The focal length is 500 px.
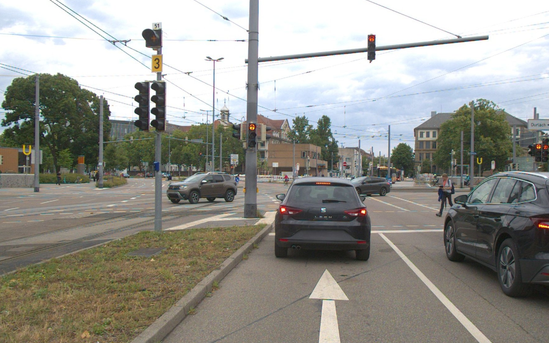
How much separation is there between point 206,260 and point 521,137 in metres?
55.5

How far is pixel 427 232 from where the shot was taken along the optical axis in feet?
45.1

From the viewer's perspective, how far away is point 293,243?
8.63 metres

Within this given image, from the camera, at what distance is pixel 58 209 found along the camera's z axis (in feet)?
73.4

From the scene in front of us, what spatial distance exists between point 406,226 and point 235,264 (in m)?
8.83

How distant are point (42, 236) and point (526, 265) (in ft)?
35.8

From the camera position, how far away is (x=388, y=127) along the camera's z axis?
2543 inches

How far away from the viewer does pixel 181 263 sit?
25.6ft

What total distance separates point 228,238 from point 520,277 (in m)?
6.11

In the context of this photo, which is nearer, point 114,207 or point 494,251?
point 494,251

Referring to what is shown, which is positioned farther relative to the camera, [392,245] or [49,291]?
[392,245]

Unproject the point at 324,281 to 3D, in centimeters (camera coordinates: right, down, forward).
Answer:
(72, 151, 722)

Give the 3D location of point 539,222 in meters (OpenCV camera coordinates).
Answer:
(3.24, 0.59, 6.03)

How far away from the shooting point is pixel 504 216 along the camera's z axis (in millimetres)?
6965

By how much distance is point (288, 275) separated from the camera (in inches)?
295

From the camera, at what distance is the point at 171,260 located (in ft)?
26.8

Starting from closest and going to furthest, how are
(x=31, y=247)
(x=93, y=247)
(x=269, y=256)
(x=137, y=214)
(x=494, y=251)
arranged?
(x=494, y=251) < (x=269, y=256) < (x=93, y=247) < (x=31, y=247) < (x=137, y=214)

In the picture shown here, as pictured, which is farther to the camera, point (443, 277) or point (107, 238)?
point (107, 238)

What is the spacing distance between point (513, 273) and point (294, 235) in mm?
3469

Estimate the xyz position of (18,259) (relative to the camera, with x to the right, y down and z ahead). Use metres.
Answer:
(-4.57, 1.50, 8.98)

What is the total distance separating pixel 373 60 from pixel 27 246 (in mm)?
12056

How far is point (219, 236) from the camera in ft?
35.8

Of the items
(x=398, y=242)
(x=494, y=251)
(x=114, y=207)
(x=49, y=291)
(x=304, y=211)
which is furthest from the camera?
(x=114, y=207)
